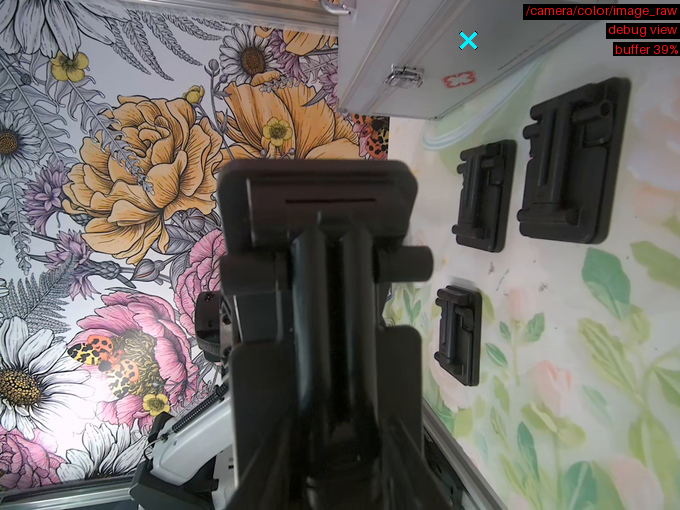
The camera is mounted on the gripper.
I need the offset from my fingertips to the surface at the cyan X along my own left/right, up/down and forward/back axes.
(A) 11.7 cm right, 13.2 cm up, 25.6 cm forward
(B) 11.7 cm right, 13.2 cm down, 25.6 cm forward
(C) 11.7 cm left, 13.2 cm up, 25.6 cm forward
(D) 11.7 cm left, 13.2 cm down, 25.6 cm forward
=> (A) 11.7 cm right, 13.2 cm up, 25.6 cm forward
